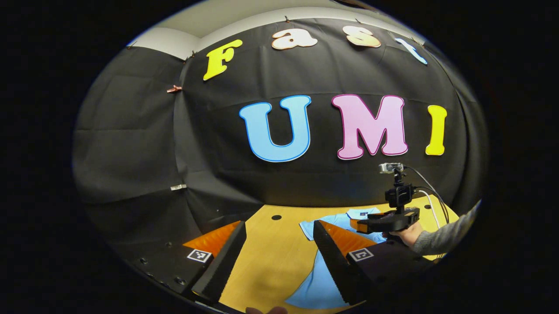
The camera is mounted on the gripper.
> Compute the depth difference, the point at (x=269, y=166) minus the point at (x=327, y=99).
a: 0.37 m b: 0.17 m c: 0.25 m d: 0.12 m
b
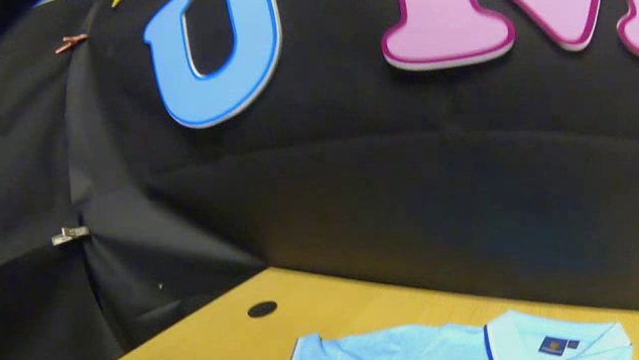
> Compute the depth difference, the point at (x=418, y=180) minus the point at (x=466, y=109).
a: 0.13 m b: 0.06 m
b
